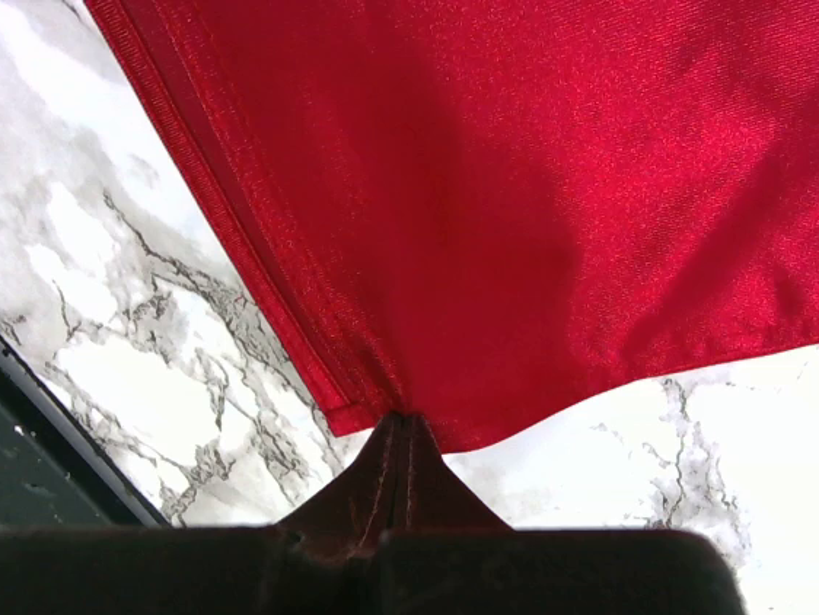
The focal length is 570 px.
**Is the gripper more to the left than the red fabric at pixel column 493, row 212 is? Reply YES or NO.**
YES.

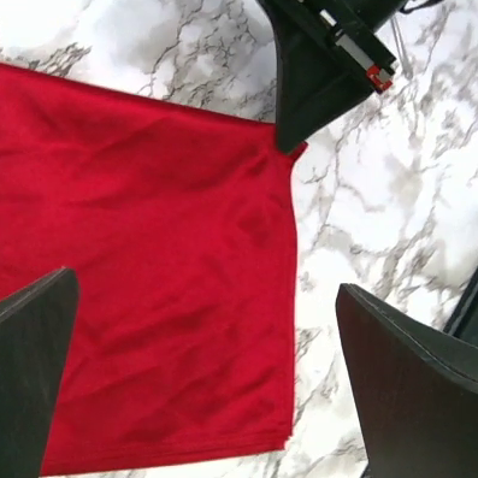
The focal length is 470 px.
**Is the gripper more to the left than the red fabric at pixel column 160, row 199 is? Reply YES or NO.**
NO.

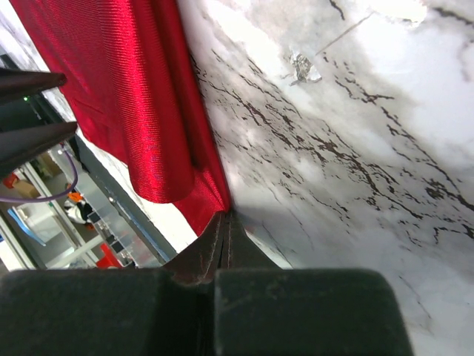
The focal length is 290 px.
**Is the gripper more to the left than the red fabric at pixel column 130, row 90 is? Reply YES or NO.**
NO.

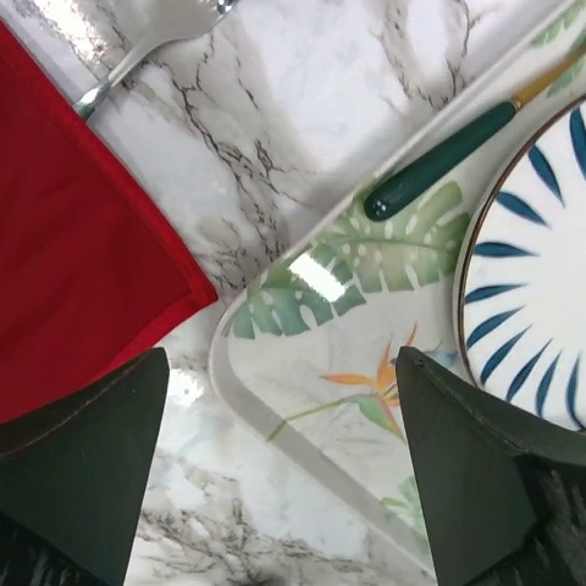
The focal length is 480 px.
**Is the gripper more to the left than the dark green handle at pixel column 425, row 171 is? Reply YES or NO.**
YES.

